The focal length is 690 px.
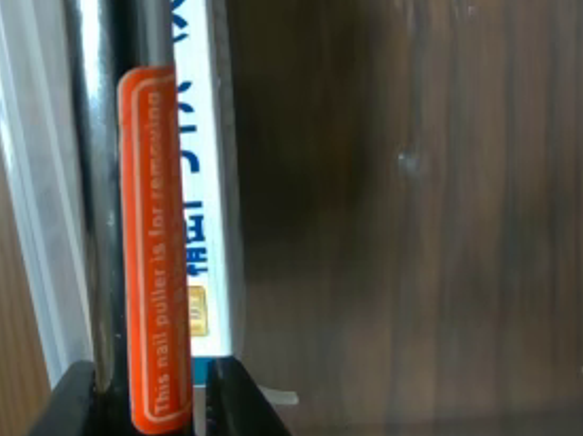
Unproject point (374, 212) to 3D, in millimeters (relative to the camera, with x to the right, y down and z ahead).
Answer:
(25, -2, 233)

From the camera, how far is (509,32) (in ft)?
0.730

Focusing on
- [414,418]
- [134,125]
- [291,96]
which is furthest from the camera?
[414,418]

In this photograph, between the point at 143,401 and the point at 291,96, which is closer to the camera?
the point at 143,401

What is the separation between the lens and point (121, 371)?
0.076 m

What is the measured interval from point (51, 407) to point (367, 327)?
175 millimetres

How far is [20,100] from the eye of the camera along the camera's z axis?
21.8cm

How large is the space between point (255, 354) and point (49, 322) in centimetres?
7.3

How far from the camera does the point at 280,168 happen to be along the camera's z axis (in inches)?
8.97

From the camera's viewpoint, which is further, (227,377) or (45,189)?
(45,189)

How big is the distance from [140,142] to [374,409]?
0.196 metres

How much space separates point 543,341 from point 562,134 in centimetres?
6.7

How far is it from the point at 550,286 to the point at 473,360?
0.111ft

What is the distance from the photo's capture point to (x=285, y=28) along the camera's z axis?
8.57 inches

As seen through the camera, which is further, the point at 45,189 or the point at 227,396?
the point at 45,189

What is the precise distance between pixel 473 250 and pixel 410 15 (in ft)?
0.254

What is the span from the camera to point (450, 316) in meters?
0.242

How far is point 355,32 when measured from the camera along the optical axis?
22.0 cm

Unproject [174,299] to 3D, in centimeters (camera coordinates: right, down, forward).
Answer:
(-1.3, 0.9, 7.5)

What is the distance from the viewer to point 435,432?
0.251 m

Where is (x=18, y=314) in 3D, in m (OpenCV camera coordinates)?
(-0.097, 0.035, 0.235)

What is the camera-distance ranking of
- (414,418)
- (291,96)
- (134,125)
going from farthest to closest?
(414,418) → (291,96) → (134,125)

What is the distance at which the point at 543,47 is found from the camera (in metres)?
0.224
